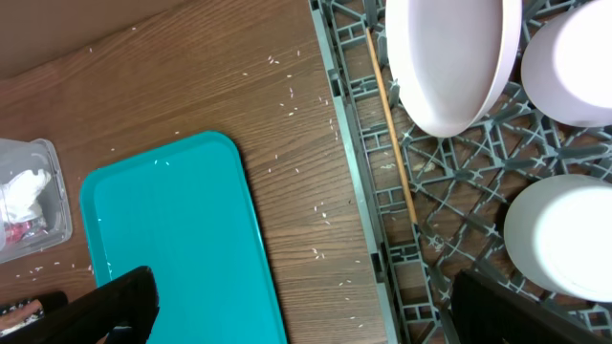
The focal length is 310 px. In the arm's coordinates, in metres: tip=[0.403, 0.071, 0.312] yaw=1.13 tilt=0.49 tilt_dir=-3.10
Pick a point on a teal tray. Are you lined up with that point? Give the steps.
Teal tray: at (170, 220)
Spot straight below the gripper: (358, 207)
Gap right in the picture ≈ -0.296 m
Gap up in the picture ≈ -0.040 m
Picture right, in the arm's axes = (cos(yaw), sin(yaw)) = (cos(1.13), sin(1.13)) = (0.427, 0.904)
Picture up, in the arm's axes = (-sin(yaw), cos(yaw)) = (-0.904, 0.427)
Move = gap right · picture right + gap up · picture up = -0.296 · (0.427, 0.904) + (-0.040) · (-0.904, 0.427) = (-0.090, -0.285) m
New position = tip + move = (0.403, 0.071) + (-0.090, -0.285) = (0.313, -0.214) m
Distance to move = √((-0.090)² + (-0.285)²) = 0.299 m
Lined up (within 0.02 m)? 0.299 ≥ 0.02, so no
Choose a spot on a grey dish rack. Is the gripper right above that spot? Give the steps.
Grey dish rack: at (470, 170)
Spot straight below the gripper: (358, 207)
Gap right in the picture ≈ 0.122 m
Gap up in the picture ≈ 0.037 m
Picture right, in the arm's axes = (cos(yaw), sin(yaw)) = (cos(1.13), sin(1.13)) = (0.427, 0.904)
Picture up, in the arm's axes = (-sin(yaw), cos(yaw)) = (-0.904, 0.427)
Move = gap right · picture right + gap up · picture up = 0.122 · (0.427, 0.904) + 0.037 · (-0.904, 0.427) = (0.019, 0.126) m
New position = tip + move = (0.403, 0.071) + (0.019, 0.126) = (0.422, 0.197) m
Distance to move = √(0.019² + 0.126²) = 0.127 m
Lined up (within 0.02 m)? 0.127 ≥ 0.02, so no
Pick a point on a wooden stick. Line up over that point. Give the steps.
Wooden stick: at (370, 44)
Spot straight below the gripper: (358, 207)
Gap right in the picture ≈ 0.008 m
Gap up in the picture ≈ 0.192 m
Picture right, in the arm's axes = (cos(yaw), sin(yaw)) = (cos(1.13), sin(1.13)) = (0.427, 0.904)
Picture up, in the arm's axes = (-sin(yaw), cos(yaw)) = (-0.904, 0.427)
Move = gap right · picture right + gap up · picture up = 0.008 · (0.427, 0.904) + 0.192 · (-0.904, 0.427) = (-0.170, 0.089) m
New position = tip + move = (0.403, 0.071) + (-0.170, 0.089) = (0.233, 0.160) m
Distance to move = √((-0.170)² + 0.089²) = 0.192 m
Lined up before moving (within 0.02 m)? 0.192 ≥ 0.02, so no
